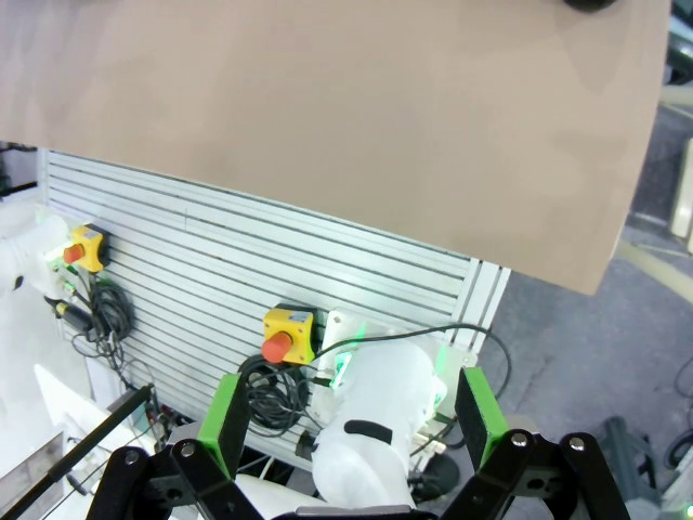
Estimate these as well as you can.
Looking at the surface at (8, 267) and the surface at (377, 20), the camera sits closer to the surface at (377, 20).
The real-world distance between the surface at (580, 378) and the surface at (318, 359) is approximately 119.0 centimetres.
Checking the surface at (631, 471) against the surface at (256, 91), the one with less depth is the surface at (256, 91).
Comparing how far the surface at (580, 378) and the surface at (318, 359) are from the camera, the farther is the surface at (580, 378).
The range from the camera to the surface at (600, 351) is 124.6 centimetres.
